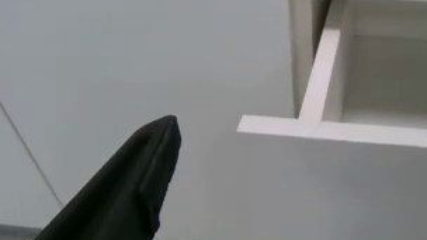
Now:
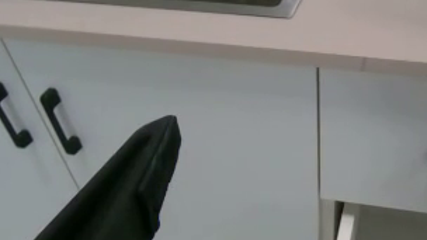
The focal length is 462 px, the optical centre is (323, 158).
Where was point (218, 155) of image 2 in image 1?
out of view
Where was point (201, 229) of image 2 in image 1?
[133, 81]
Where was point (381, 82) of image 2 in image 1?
out of view
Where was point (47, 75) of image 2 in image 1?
out of view
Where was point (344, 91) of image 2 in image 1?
out of view
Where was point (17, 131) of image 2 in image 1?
out of view
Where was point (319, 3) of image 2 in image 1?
out of view
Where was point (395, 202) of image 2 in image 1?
out of view
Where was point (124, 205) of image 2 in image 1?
on the gripper
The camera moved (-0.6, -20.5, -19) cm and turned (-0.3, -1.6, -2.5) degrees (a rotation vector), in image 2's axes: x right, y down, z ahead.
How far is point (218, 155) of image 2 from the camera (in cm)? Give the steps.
Same point in image 1: out of view, so can't triangulate
Depth ≈ 59.1 cm
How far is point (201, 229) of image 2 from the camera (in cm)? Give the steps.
Same point in image 1: (133, 81)
Lens distortion: small
Without the rotation = (133, 81) rotated by (0.3, 1.6, 2.5) degrees = (151, 72)
Shift in y = 72 - 229 = -157 px
Pixels from centre = 72 - 158 = -86 px
Depth = (focal length · move down - pixels from centre · move ahead) / shift = (462 · (-20.5) - (-86) · (-19)) / (-157) = (-9471 - 1634) / (-157) = -11105 / (-157) = 70.7 cm
